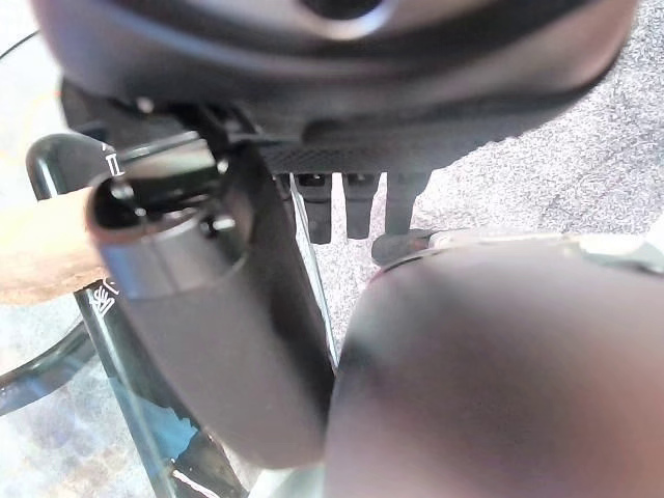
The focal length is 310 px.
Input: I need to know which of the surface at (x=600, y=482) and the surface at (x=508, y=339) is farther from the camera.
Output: surface at (x=508, y=339)
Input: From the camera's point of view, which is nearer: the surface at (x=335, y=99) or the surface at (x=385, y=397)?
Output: surface at (x=335, y=99)
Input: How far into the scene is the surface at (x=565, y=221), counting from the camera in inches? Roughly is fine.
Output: 22
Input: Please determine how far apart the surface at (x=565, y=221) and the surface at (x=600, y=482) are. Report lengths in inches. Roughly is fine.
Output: 25
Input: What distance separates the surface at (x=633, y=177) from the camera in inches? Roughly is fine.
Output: 21
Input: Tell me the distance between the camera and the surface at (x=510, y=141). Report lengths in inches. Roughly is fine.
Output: 23
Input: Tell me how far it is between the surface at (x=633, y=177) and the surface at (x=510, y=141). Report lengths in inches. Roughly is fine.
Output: 8
